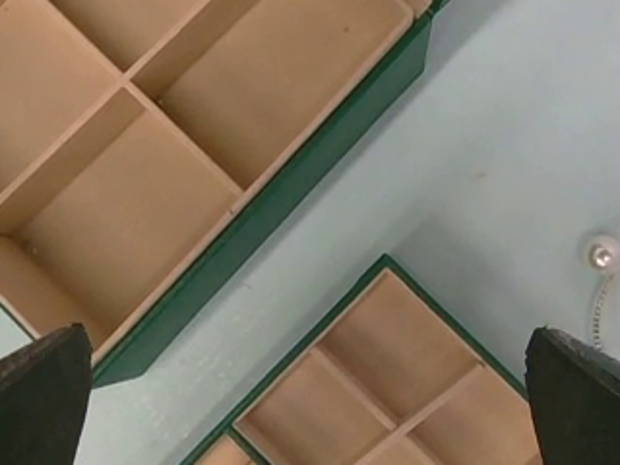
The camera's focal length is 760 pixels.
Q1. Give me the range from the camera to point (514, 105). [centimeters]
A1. The camera is 30.5 centimeters from point (514, 105).

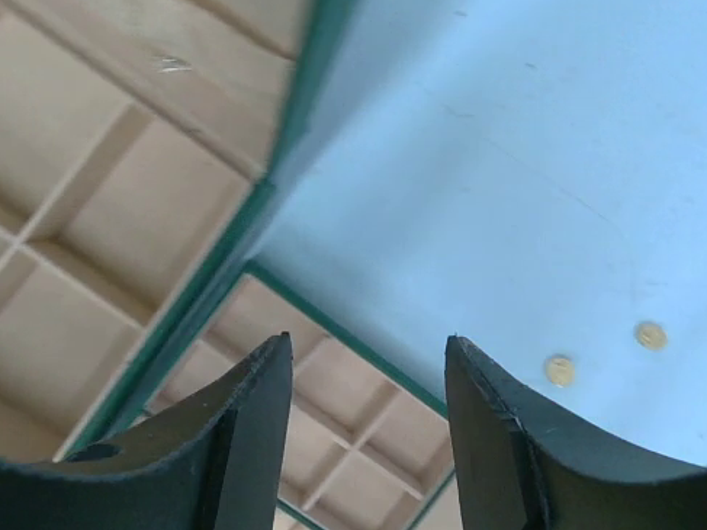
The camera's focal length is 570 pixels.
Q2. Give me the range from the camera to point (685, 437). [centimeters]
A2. The camera is 31.5 centimeters from point (685, 437).

